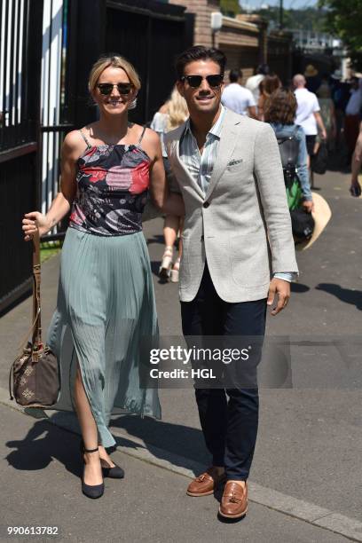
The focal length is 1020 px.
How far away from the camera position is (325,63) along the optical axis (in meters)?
37.1

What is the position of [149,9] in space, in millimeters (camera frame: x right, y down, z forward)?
(-406, -3380, 13180)

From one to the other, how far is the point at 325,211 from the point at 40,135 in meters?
3.10

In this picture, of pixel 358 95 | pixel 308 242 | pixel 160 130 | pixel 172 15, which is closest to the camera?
pixel 308 242

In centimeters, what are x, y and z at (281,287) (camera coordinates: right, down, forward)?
(43, 7, 440)

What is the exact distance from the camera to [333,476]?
16.4 ft

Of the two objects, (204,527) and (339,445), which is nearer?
(204,527)

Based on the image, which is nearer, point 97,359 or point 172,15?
point 97,359

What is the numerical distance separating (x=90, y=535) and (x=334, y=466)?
4.70 ft

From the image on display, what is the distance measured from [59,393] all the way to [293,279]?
1.28 meters

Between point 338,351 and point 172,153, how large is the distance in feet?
10.6

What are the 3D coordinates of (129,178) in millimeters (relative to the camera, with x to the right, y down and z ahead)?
(-232, -422, 4652)

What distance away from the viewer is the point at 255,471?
5051 mm

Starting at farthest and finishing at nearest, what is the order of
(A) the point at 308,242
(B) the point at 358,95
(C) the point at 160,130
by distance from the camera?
(B) the point at 358,95, (C) the point at 160,130, (A) the point at 308,242

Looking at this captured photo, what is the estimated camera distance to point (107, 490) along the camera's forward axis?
4793 mm

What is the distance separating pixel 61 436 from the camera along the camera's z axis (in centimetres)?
552

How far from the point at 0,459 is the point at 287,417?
1.70 meters

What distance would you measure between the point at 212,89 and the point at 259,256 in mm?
751

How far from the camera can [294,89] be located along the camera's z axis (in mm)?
15180

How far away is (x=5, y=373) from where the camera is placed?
21.5ft

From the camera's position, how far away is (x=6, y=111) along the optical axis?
7727 millimetres

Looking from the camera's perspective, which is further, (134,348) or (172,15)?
(172,15)

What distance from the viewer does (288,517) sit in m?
4.46
